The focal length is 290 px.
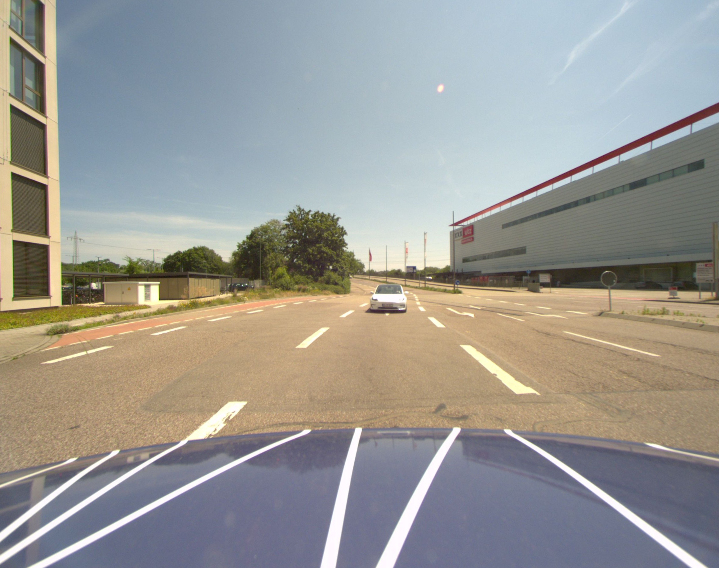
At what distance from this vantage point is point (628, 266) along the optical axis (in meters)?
57.7

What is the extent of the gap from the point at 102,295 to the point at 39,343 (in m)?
20.7

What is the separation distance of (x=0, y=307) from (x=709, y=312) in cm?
3943

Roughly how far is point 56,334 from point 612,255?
88226mm

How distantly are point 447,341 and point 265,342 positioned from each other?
5.18 m

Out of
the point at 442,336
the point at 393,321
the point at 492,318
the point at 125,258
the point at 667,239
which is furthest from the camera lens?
the point at 667,239

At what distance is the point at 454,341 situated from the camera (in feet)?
28.0

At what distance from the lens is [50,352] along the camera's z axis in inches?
306

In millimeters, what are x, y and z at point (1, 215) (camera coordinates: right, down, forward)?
(-17812, -3407, 14385)

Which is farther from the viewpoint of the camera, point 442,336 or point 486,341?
point 442,336

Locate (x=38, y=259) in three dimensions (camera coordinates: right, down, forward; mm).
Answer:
(-18576, -1388, 16759)

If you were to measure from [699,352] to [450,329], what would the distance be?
6211mm

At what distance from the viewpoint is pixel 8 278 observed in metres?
14.6

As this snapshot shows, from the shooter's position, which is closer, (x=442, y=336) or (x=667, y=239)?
(x=442, y=336)

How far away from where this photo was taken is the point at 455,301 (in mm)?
28192

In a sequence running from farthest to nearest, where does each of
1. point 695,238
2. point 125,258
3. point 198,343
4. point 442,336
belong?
point 695,238, point 125,258, point 442,336, point 198,343

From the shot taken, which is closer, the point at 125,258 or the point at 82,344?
the point at 82,344

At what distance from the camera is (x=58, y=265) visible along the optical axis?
17.5 metres

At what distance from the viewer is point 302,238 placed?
159 ft

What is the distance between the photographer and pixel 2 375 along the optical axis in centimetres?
586

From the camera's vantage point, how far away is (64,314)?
15.4 meters

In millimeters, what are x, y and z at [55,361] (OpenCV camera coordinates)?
(-7082, 1802, 6738)

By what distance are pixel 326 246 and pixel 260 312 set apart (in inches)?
1297
